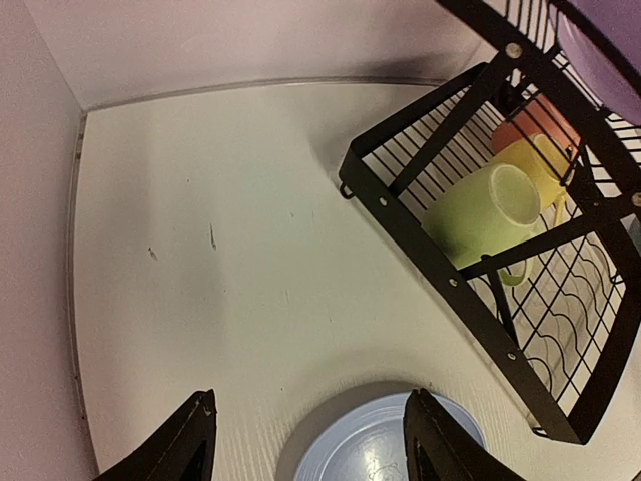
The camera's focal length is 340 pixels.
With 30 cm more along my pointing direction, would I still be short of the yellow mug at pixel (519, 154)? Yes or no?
no
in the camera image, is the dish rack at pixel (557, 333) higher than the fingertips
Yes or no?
Yes.
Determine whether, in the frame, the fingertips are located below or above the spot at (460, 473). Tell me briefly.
In the frame, the fingertips are above the spot at (460, 473).
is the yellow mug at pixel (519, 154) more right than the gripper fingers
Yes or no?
yes
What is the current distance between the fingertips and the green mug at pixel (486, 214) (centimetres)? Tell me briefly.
Estimated at 21.9 cm.
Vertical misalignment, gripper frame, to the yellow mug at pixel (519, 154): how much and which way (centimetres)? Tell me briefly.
3.8 cm up in the tool frame.
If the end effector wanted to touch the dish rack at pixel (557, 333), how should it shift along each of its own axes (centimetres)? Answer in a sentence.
It's 30.7 cm to the right, 16.6 cm down and 19.1 cm forward in the gripper's frame.
